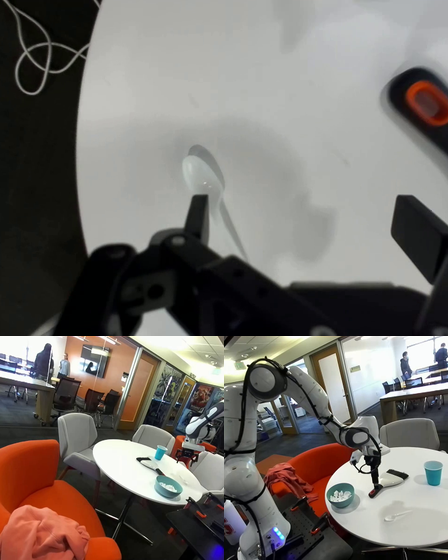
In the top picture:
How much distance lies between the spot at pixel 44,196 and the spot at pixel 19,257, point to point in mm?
311 mm
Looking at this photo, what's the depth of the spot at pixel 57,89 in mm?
1129 mm
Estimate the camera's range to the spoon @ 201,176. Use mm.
319 mm
